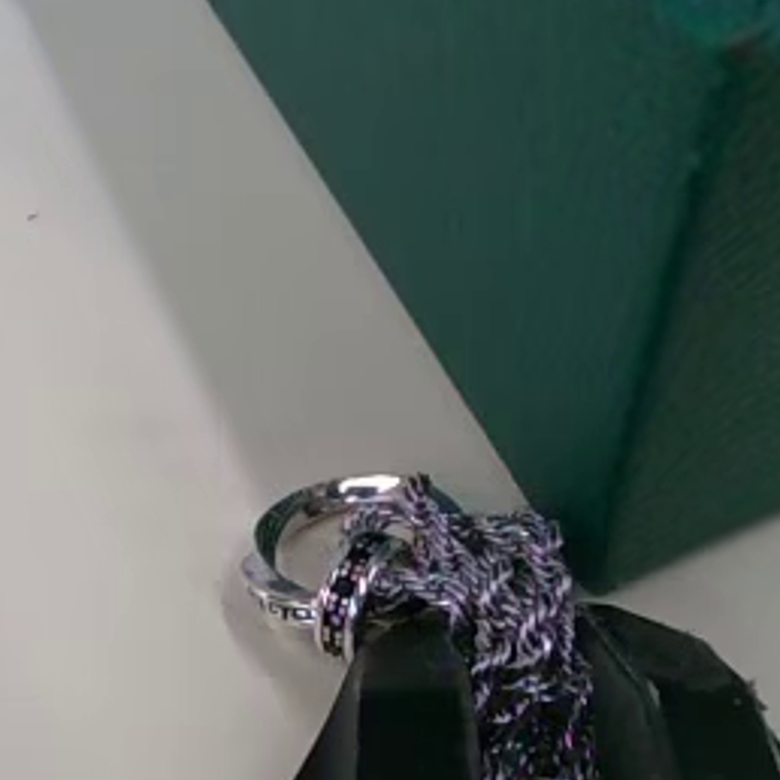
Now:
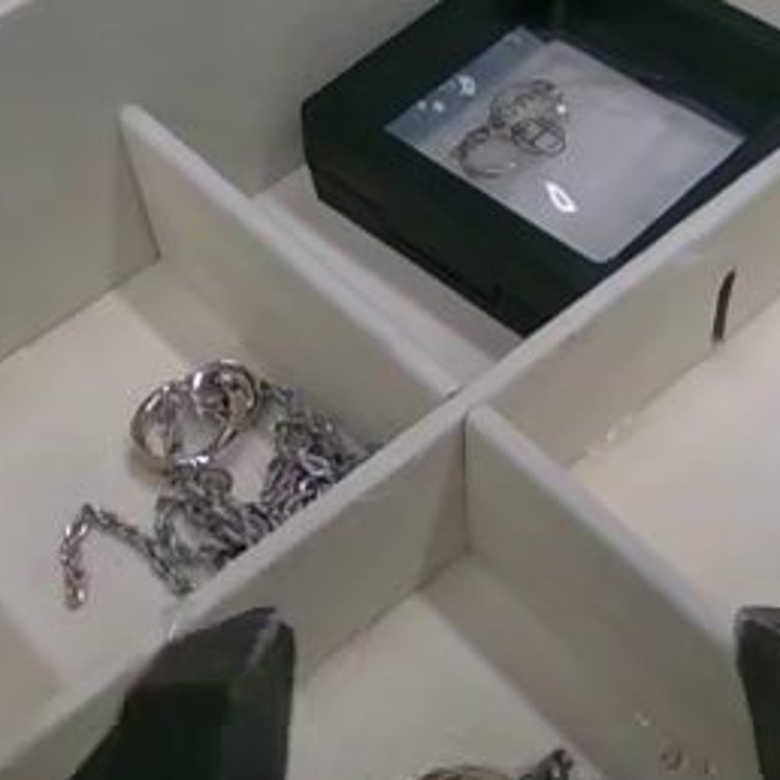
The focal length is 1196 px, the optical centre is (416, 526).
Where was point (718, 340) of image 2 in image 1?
out of view
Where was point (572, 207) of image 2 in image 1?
out of view
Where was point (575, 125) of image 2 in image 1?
out of view
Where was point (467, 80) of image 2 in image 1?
out of view
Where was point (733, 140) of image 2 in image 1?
out of view
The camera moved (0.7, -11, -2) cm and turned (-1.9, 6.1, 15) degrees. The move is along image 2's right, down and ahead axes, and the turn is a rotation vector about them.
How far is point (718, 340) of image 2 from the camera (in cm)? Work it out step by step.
Same point in image 1: out of view, so can't triangulate
Depth by eye ≈ 19.0 cm
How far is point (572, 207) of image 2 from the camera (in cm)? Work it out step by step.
Same point in image 1: out of view, so can't triangulate
Depth by eye ≈ 19.7 cm
